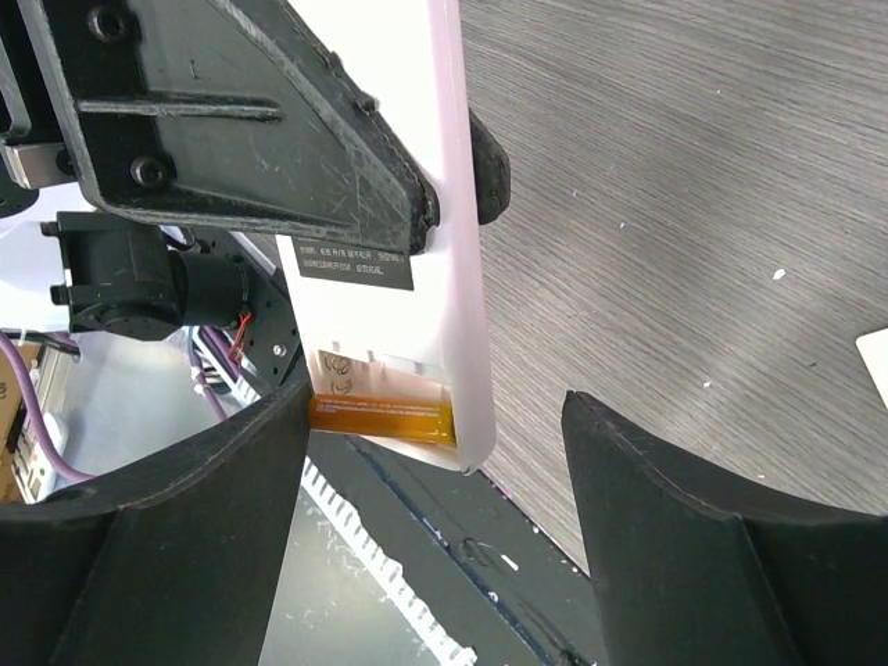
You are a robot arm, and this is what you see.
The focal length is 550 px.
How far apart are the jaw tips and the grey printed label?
Right now, the grey printed label is 1.9 in from the gripper tips.
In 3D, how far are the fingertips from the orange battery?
Distance from the fingertips to the orange battery: 0.8 in.
